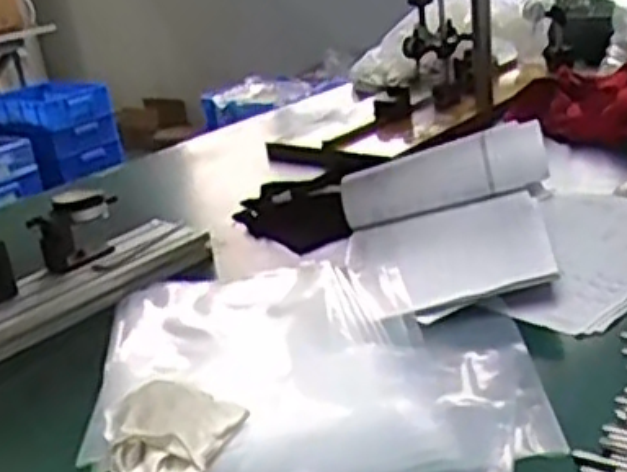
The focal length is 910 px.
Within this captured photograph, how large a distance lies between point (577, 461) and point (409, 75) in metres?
1.063

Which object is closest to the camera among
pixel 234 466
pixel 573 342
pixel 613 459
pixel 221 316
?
pixel 613 459

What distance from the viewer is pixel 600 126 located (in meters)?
1.204

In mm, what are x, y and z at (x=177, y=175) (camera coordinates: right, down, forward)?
(-205, -91, 1424)

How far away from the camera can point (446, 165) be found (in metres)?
0.992

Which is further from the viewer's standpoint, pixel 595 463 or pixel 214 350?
pixel 214 350

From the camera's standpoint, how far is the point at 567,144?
126.2 cm

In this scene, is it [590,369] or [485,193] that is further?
[485,193]

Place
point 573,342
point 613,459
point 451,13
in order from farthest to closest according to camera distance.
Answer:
1. point 451,13
2. point 573,342
3. point 613,459

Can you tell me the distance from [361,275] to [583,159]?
0.485 meters

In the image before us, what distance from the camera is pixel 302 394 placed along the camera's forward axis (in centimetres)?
72.4

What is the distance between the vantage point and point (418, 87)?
1642 millimetres

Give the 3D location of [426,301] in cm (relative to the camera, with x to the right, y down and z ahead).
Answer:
(10.6, 6.1, 84.6)

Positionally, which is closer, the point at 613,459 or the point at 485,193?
the point at 613,459

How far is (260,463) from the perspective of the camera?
2.154 feet

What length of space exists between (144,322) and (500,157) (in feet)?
1.343

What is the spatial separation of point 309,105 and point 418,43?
402 mm

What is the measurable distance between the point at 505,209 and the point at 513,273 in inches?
6.55

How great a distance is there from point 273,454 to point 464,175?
0.446 metres

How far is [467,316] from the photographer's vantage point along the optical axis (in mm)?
822

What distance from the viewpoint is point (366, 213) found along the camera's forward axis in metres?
1.034

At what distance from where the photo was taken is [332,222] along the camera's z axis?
3.695 ft

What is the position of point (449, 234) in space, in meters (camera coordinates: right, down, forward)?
(0.143, -0.002, 0.950)
